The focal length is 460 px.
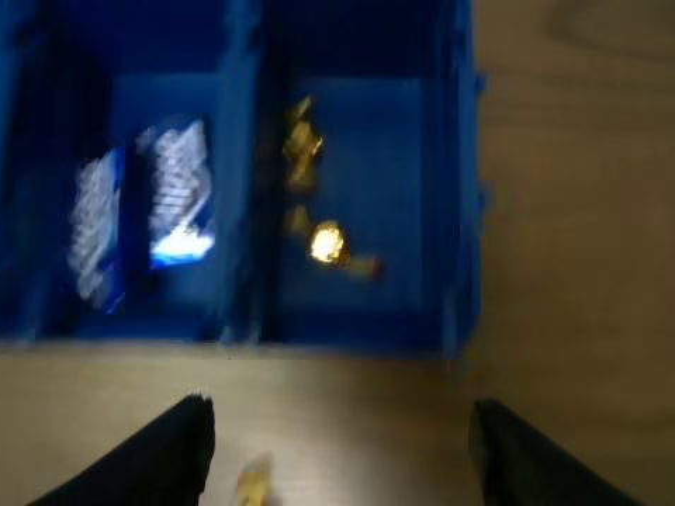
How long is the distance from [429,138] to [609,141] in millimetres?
120

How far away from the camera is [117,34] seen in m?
0.239

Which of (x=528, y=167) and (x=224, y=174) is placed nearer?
(x=224, y=174)

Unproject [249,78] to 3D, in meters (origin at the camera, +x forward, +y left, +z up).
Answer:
(0.194, 0.037, 0.073)

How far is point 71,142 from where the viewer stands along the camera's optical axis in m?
0.232

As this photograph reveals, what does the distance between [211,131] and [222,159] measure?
0.089 m

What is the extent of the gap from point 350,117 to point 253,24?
90mm

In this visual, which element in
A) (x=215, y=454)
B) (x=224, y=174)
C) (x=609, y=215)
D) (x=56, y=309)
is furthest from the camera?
(x=609, y=215)

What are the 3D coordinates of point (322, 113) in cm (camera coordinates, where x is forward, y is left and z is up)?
(27.6, 0.9, 8.3)

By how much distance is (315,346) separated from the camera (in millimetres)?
222

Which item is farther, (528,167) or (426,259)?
(528,167)

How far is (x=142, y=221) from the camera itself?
23.6 centimetres

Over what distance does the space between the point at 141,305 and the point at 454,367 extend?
0.562 feet

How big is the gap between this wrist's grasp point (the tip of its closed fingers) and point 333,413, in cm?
16.1

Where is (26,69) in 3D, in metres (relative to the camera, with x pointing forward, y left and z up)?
(0.201, 0.134, 0.079)

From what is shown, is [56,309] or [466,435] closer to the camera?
[56,309]

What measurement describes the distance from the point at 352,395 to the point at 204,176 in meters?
0.142

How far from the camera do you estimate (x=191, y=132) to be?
24.6 cm

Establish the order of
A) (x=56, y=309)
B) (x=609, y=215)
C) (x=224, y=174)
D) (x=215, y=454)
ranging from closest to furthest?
(x=224, y=174) → (x=56, y=309) → (x=215, y=454) → (x=609, y=215)

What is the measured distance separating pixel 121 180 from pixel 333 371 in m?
0.146

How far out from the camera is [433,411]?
0.821ft

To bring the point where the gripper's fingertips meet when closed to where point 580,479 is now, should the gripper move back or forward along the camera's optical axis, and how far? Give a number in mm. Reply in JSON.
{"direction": "back", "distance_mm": 37}

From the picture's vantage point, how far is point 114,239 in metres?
0.221

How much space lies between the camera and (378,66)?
0.875ft

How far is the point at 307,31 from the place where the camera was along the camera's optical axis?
23.7cm

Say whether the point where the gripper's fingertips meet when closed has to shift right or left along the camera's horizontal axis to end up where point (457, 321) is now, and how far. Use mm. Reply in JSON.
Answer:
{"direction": "right", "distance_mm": 51}

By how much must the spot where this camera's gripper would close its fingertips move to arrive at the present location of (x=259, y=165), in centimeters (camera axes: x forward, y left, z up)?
(10.3, 3.6, 7.0)
